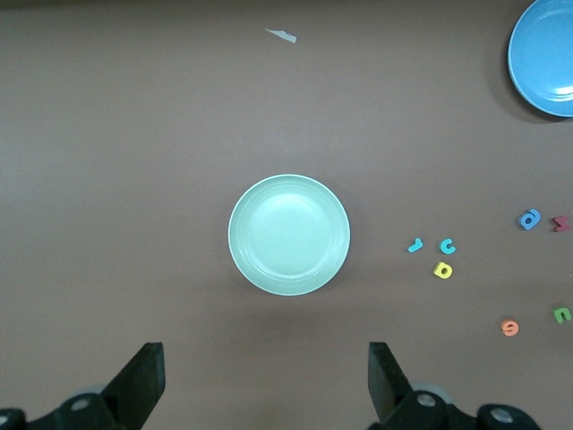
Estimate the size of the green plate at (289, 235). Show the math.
Real size ≈ 19.6 cm
Edge pixels: (234, 207), (343, 262)
Apparent size = √((343 − 234)² + (262 − 207)²) = 122 px
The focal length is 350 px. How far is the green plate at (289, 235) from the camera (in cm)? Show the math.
Distance from the camera = focal length × real size / apparent size = 350 × 19.6 / 122 = 56.2 cm
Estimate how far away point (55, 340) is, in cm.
61.3
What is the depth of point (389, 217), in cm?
57.9
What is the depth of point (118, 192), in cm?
59.2
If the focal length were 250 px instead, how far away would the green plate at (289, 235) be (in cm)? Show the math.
Distance from the camera = focal length × real size / apparent size = 250 × 19.6 / 122 = 40.2 cm
